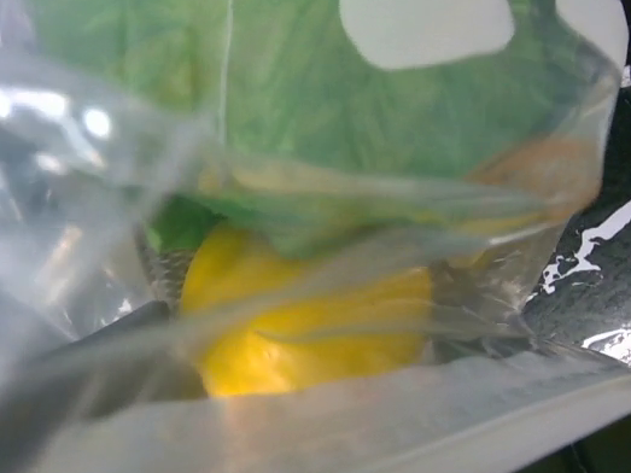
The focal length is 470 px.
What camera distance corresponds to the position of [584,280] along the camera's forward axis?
0.168m

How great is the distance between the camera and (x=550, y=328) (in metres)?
0.175

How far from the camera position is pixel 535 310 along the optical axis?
0.575ft

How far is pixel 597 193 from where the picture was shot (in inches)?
6.26

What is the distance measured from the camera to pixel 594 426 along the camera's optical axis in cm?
6.5

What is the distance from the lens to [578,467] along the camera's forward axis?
69 mm

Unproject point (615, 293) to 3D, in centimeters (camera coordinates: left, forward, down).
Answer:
(-10.5, 16.5, 2.0)

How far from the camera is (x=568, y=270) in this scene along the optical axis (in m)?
0.169

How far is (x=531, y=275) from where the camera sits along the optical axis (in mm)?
173

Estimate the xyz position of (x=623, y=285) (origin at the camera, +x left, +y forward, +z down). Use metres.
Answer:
(-0.107, 0.164, 0.017)

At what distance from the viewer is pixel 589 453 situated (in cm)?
6.6
